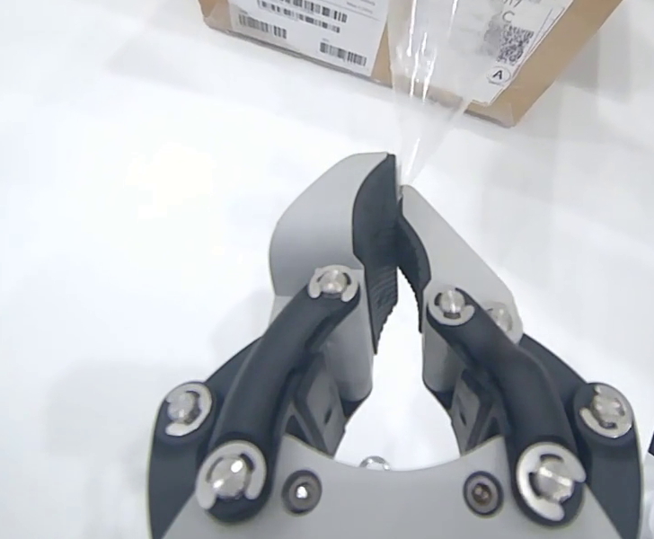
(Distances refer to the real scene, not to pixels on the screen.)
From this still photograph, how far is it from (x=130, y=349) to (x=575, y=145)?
325mm

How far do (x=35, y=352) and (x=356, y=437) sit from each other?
168 mm

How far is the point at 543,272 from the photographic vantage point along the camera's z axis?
0.898 ft

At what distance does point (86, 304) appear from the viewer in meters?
0.25

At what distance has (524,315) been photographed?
0.27m

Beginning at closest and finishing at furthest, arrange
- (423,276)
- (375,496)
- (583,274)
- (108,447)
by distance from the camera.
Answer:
(375,496) < (423,276) < (108,447) < (583,274)

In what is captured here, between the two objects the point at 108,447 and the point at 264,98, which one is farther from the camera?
the point at 264,98

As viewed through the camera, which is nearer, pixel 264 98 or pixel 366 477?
pixel 366 477

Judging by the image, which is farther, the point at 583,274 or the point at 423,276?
the point at 583,274

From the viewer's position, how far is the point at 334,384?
0.329 ft

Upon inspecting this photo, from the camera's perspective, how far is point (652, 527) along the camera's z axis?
20.13 inches

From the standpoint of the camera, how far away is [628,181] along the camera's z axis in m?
0.30

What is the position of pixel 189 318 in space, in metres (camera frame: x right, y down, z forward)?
(-0.073, 0.026, 0.251)

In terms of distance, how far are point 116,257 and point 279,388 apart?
20.8 centimetres

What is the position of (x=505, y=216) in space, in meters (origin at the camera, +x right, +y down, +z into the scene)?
(0.122, -0.034, 0.281)

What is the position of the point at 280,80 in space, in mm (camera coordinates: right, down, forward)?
(-33, -130, 288)

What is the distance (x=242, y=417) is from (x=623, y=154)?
1.162 feet

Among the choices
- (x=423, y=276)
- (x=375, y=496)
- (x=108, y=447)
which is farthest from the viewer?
(x=108, y=447)

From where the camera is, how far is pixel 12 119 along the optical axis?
10.47 inches

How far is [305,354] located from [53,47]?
1.001 feet

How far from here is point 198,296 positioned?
0.833 ft

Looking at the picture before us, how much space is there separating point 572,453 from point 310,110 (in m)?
0.26

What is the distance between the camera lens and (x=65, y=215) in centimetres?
25.8
